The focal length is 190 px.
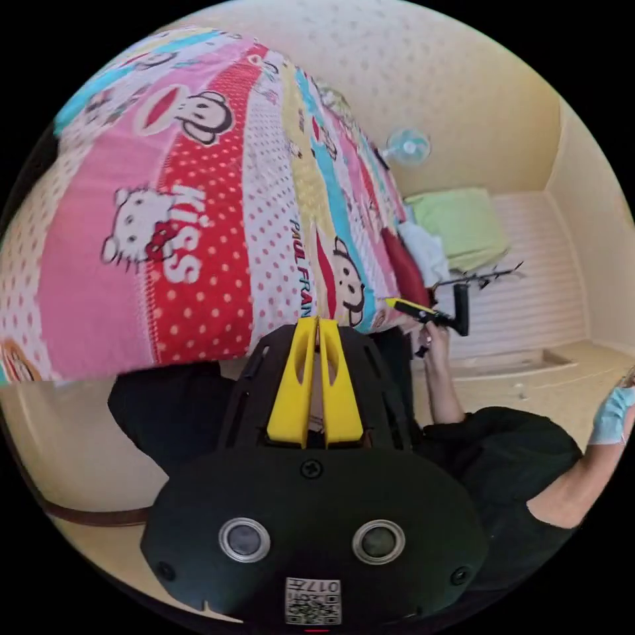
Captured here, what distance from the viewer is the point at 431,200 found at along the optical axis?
1.635m

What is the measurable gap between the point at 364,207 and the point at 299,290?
50.2cm

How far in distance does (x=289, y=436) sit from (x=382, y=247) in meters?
0.690

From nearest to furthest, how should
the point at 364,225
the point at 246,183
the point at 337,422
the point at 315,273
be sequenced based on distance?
the point at 337,422
the point at 246,183
the point at 315,273
the point at 364,225

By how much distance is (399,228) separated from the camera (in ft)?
2.672

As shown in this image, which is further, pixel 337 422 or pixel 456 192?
pixel 456 192

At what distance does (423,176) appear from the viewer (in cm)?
142.2

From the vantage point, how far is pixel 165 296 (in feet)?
0.448

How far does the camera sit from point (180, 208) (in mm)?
139

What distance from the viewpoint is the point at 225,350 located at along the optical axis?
0.686 feet

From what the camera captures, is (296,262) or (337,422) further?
(296,262)

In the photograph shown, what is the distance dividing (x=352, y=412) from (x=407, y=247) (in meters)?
0.950

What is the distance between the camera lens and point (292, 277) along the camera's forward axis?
0.263m

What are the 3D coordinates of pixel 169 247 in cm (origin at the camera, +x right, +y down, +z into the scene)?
(-14.3, -7.2, 13.4)

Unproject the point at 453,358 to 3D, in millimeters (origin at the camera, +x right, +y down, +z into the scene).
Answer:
(1775, 454, 2081)

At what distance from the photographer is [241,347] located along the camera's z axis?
0.226 metres

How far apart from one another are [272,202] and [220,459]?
12.05 inches

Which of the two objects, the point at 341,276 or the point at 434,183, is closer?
the point at 341,276

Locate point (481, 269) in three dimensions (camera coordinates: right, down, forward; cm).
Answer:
(191.9, -64.5, 166.2)

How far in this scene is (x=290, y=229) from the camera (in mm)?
267

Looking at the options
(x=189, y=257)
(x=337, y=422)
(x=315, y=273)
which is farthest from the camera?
(x=315, y=273)

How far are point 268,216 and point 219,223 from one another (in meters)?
0.082

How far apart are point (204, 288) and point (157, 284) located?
0.049m
